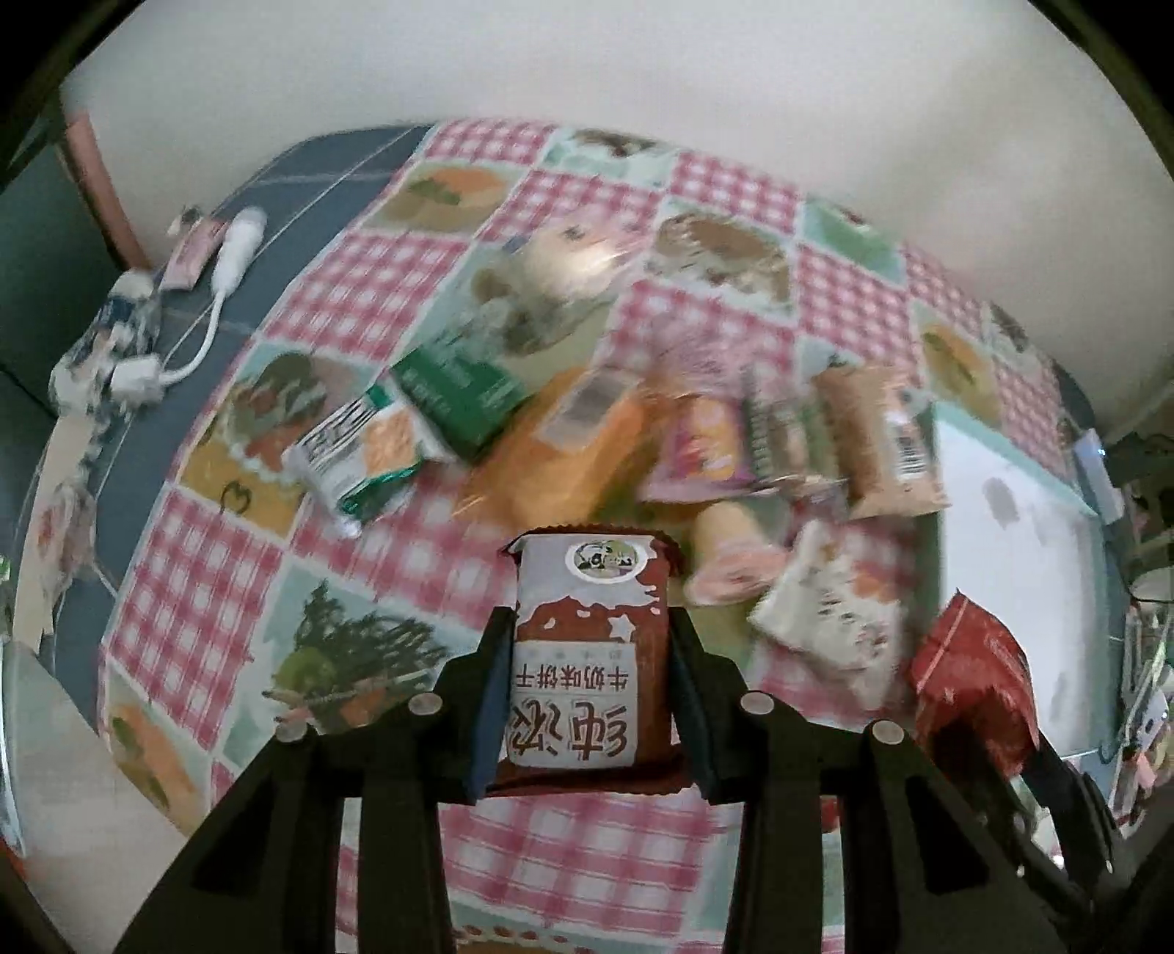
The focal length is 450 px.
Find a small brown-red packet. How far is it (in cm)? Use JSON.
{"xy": [588, 720], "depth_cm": 8.9}
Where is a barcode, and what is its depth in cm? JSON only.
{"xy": [580, 412], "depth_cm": 18.8}
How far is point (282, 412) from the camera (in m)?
0.23
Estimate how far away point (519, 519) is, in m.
0.18
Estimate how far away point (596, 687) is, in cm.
9.2
